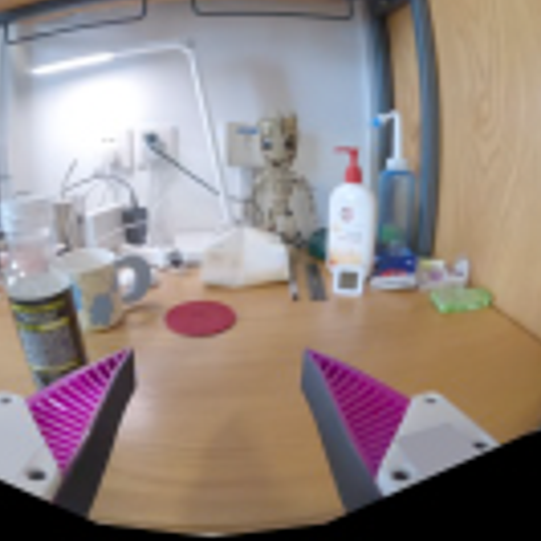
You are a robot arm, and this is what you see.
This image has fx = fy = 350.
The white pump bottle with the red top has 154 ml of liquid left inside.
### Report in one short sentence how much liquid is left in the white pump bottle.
The white pump bottle has 154 ml of liquid left.

### Check: the cylindrical container at (x=46, y=323) nearer than 380 millimetres to camera? Yes or no?
Yes.

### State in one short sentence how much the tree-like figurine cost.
The photo can't tell me what the figurine cost.

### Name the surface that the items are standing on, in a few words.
A light wooden desk

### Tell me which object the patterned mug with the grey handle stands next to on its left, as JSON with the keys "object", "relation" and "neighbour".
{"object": "patterned mug", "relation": "next to", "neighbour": "clear bottle with a dark label"}

